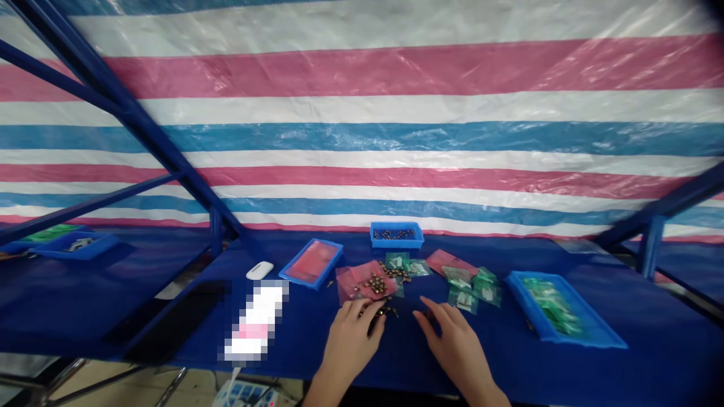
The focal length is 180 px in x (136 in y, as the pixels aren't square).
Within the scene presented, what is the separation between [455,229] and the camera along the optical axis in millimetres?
561

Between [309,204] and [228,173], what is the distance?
0.773 ft

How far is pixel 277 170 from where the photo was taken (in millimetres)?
481

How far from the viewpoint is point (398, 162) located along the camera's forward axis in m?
0.436

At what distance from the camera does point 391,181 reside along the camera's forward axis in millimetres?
479

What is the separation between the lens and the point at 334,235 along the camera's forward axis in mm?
625

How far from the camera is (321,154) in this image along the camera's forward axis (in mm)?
436

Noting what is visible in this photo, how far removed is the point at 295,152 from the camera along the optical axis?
0.437m

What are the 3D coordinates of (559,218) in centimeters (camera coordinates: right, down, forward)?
(54.1, 5.0, 48.4)

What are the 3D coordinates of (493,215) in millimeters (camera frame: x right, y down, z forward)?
(375, 39, 502)

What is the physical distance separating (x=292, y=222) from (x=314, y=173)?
245 mm

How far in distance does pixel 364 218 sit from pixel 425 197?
201 mm

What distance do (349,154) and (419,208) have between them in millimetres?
296

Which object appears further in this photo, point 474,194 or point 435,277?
point 474,194

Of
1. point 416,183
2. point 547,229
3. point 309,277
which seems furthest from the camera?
point 547,229

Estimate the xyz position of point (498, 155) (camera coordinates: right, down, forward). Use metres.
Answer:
(0.321, -0.152, 0.414)

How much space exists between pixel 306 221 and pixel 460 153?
50.6 centimetres

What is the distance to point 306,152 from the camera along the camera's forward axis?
1.428 ft

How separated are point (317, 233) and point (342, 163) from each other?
1.128ft

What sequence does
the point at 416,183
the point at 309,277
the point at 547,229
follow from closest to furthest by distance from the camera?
1. the point at 309,277
2. the point at 416,183
3. the point at 547,229

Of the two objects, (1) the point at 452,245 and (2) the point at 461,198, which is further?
(1) the point at 452,245

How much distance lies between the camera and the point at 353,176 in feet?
1.562

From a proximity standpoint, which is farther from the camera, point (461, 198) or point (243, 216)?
point (243, 216)
